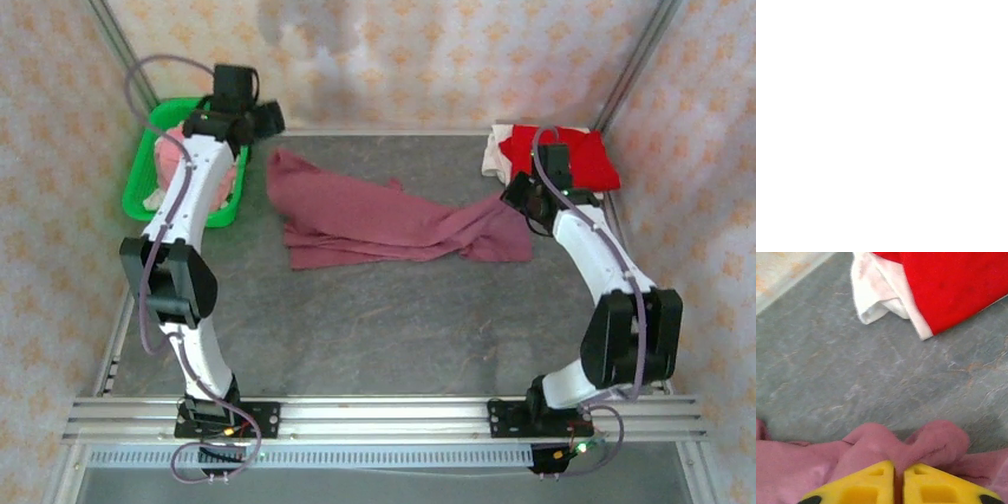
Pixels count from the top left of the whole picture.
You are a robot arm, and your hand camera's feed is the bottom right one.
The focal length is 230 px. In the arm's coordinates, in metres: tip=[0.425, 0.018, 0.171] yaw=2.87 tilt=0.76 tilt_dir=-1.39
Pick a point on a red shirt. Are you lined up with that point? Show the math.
Red shirt: pixel (972, 281)
Spot straight below the gripper: (957, 448)
Gap right in the picture ≈ 0.030 m
Gap up in the picture ≈ 0.166 m
Picture right, in the arm's axes = (cos(yaw), sin(yaw)) = (cos(2.87), sin(2.87)) = (-0.963, 0.268)
Picture up, in the arm's axes = (-sin(yaw), cos(yaw)) = (-0.268, -0.963)
Move = gap right × picture right + gap up × picture up = 0.030 × (-0.963, 0.268) + 0.166 × (-0.268, -0.963) = (-0.073, -0.152) m
Target = tip + move = (0.425, 0.018) + (-0.073, -0.152) = (0.352, -0.134) m
Distance to move = √((-0.073)² + (-0.152)²) = 0.169 m
Lined up (within 0.02 m)? 0.169 ≥ 0.02, so no
